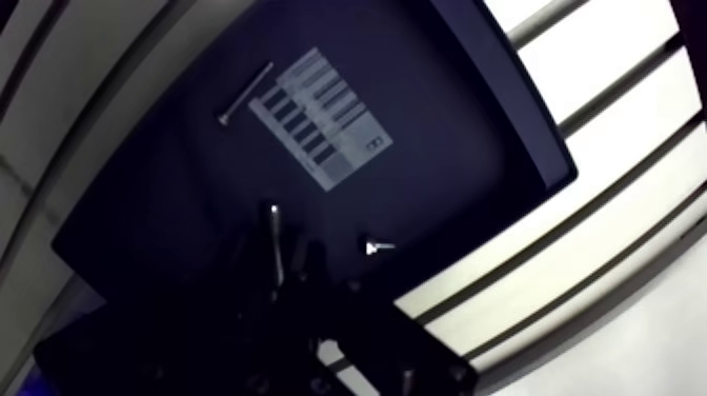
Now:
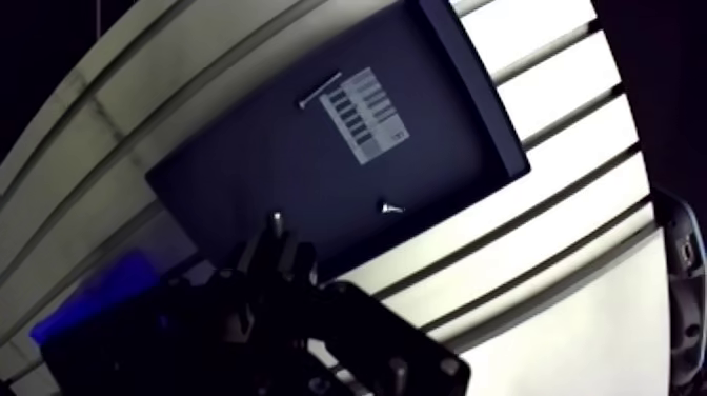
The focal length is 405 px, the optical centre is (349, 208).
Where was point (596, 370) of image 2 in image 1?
[647, 378]
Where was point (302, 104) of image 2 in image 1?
[223, 119]
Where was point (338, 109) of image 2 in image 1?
[278, 116]
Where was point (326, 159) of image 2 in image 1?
[275, 190]
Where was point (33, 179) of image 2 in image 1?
out of view
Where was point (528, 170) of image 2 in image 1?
[574, 175]
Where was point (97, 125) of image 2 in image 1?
[3, 180]
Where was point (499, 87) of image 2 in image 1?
[519, 51]
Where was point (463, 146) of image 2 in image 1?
[475, 147]
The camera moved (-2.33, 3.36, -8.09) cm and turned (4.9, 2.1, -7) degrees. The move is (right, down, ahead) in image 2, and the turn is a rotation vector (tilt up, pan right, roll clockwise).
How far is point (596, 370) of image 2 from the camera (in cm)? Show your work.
Match in image 1: (647, 378)
Lens distortion: too large to triangulate
Estimated depth ≈ 32.8 cm
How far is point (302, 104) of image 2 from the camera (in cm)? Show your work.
Match in image 1: (223, 119)
Lens distortion: small
Corrected for the turn = (223, 119) rotated by (-4.9, -2.1, 7) degrees = (218, 138)
Parallax in x = 218 − 302 = -84 px
Pixels from centre = 218 − 349 = -131 px
Depth = (focal length × move right − pixels from centre × move ahead) ÷ parallax = (405 × (-2.33) − (-131) × (-8.09)) ÷ (-84) = (-943.65 − 1059.79) ÷ (-84) = -2003.44 ÷ (-84) = 23.9 cm
